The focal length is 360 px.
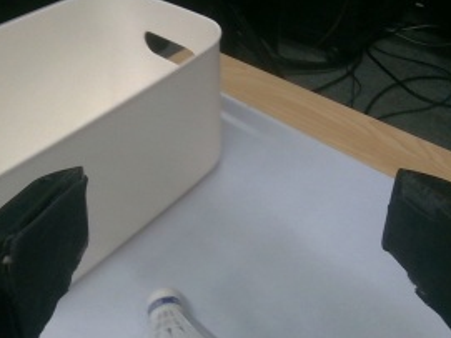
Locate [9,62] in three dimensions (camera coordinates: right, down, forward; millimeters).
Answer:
(-207, -102, 329)

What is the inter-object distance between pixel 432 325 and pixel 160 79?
0.264 metres

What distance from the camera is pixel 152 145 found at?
0.272 meters

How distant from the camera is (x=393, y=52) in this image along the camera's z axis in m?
1.714

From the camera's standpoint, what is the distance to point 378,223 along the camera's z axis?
33.5cm

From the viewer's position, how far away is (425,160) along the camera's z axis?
413 mm

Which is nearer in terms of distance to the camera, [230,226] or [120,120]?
[120,120]

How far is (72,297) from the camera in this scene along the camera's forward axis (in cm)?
29.2

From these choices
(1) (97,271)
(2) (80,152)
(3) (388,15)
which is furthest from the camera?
(3) (388,15)

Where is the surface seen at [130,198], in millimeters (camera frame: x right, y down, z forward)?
(-77, 24, 286)

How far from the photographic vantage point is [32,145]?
15.06 inches

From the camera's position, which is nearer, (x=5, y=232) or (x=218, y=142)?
(x=5, y=232)

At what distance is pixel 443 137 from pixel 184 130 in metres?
1.307

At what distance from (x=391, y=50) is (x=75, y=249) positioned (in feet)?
6.262

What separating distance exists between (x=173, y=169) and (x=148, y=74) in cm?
14.3

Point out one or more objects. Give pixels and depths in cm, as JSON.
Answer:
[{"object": "bin wall", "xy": [122, 169], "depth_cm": 25.9}]

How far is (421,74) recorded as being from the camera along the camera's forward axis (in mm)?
1589

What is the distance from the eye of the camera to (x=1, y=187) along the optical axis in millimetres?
190
